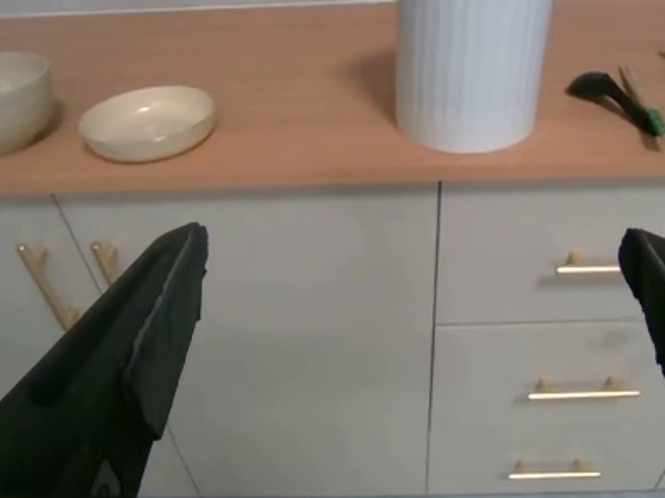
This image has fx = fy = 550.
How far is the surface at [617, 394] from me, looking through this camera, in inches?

26.6

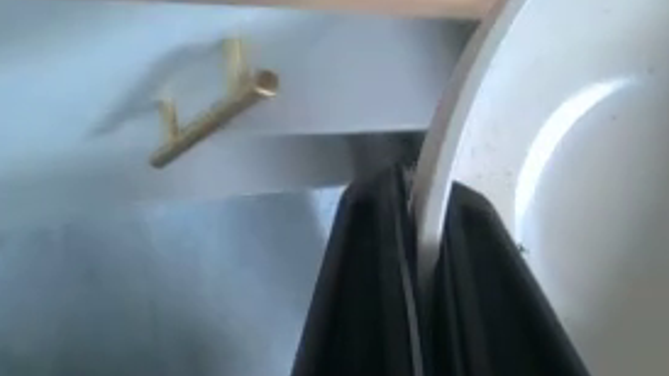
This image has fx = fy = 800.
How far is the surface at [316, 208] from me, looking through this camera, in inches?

43.1

